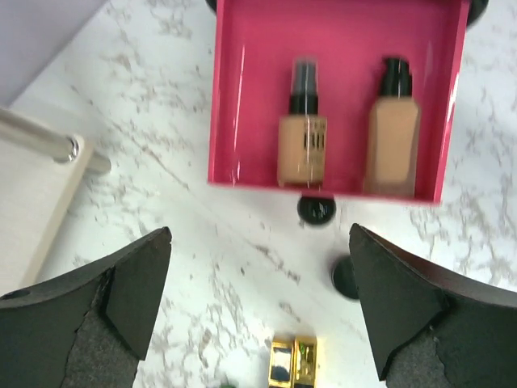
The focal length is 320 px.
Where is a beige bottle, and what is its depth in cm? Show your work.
Pixel: (302, 132)
Opposite edges: (300, 184), (305, 60)
Apparent span = sqrt((305 - 300)**2 + (184 - 60)**2) = 124 px
Physical span ~ 9.2 cm
Distance from the camera = focal length * physical span / apparent span = 320 * 9.2 / 124 = 23.7 cm
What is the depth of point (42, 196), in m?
0.327
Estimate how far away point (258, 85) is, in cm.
26.0
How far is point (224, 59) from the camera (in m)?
0.238
